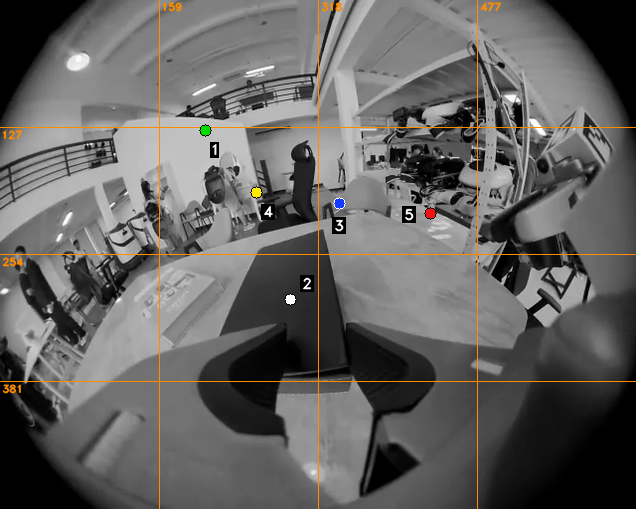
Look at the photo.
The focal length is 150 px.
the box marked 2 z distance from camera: 13cm
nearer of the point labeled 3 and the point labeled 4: the point labeled 3
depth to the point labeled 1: 229cm
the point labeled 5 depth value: 155cm
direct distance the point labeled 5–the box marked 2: 208cm
